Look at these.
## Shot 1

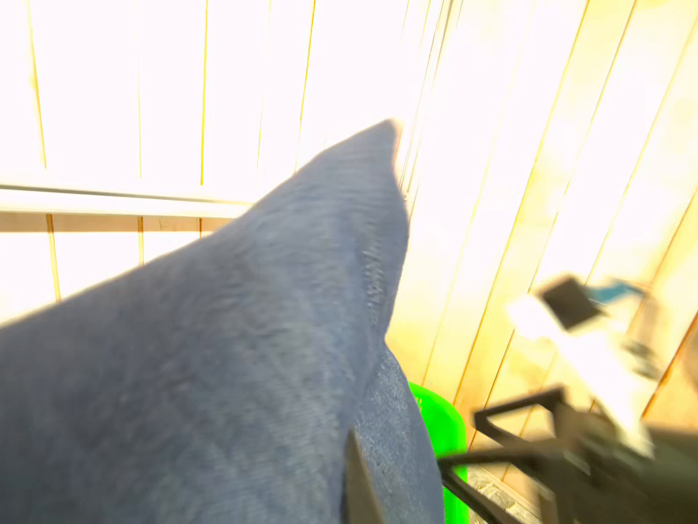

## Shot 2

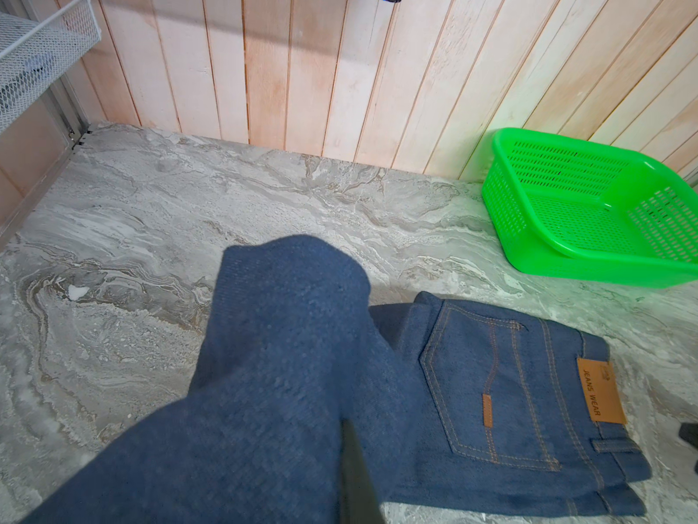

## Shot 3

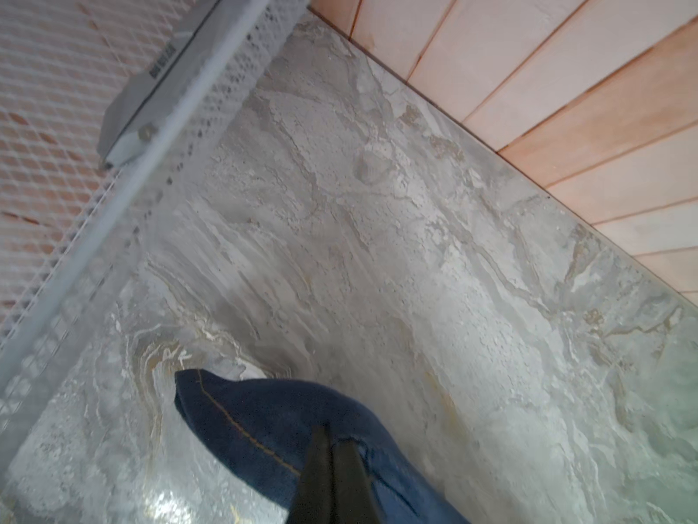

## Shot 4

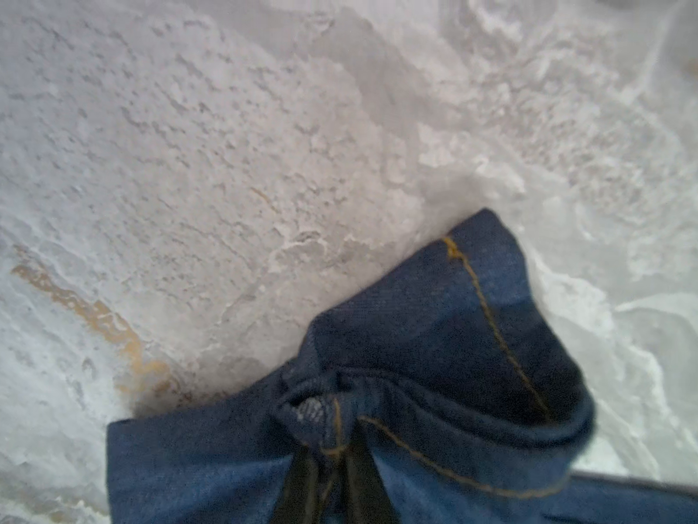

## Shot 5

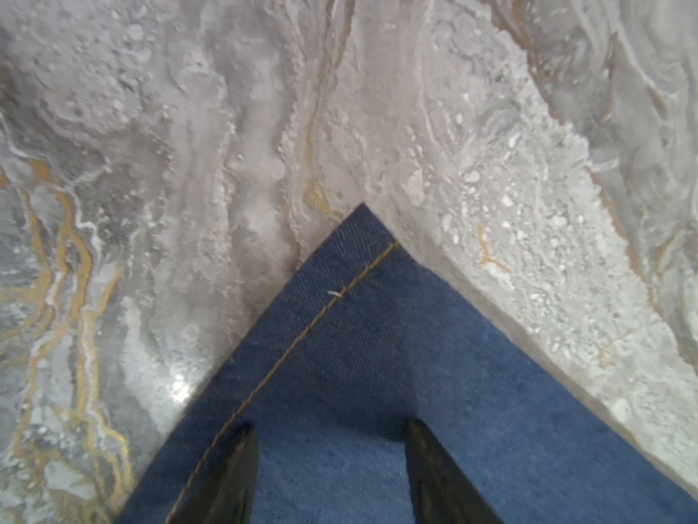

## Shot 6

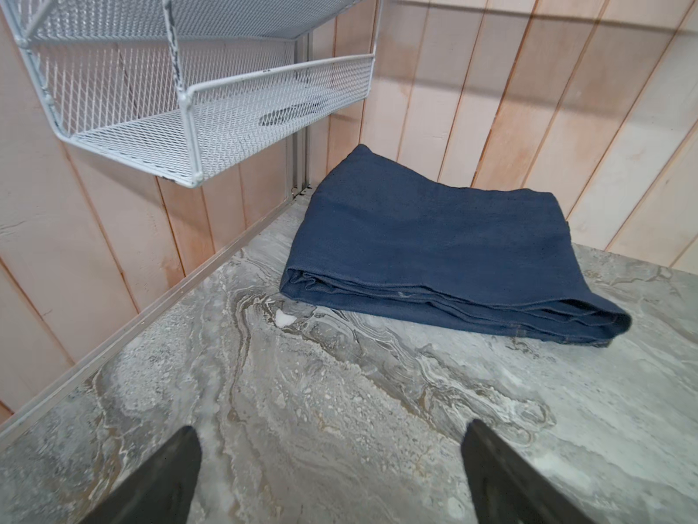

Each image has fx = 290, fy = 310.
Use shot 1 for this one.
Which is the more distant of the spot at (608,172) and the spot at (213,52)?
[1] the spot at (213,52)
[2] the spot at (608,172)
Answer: 2
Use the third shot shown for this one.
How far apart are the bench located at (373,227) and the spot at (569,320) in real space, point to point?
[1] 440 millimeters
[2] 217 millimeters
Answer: 2
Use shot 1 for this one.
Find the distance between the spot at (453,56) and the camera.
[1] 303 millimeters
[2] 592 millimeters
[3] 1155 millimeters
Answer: 2
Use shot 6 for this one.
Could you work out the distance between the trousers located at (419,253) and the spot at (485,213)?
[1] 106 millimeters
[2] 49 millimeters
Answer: 1
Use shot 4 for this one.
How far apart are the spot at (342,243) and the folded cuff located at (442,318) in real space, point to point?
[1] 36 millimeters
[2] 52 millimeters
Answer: 1
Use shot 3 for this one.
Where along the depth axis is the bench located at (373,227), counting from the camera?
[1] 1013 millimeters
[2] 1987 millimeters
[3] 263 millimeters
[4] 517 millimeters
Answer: 3
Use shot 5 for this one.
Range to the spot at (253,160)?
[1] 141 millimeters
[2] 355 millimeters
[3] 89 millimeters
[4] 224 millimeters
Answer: 3
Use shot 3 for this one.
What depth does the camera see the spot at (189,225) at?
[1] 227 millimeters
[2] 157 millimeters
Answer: 1
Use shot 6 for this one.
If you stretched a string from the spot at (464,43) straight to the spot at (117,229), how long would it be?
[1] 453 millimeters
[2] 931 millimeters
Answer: 1
